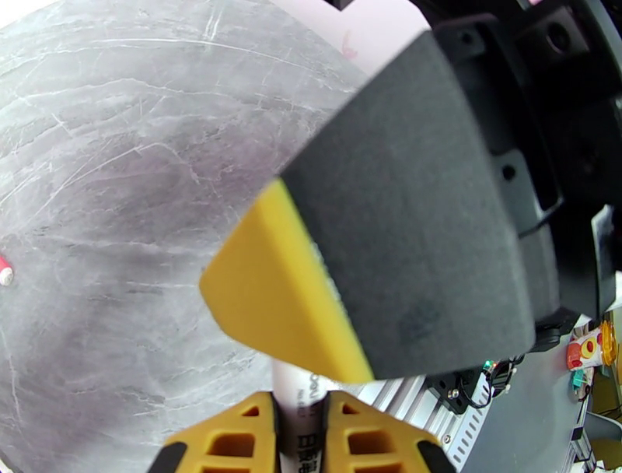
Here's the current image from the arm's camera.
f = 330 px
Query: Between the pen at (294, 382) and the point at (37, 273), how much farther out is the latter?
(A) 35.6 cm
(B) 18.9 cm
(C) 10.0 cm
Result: (C)
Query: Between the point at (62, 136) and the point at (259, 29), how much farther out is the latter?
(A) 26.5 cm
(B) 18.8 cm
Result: (B)
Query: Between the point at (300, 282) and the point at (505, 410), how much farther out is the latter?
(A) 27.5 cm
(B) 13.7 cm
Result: (A)
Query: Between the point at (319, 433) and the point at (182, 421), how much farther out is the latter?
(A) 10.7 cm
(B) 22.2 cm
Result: (A)
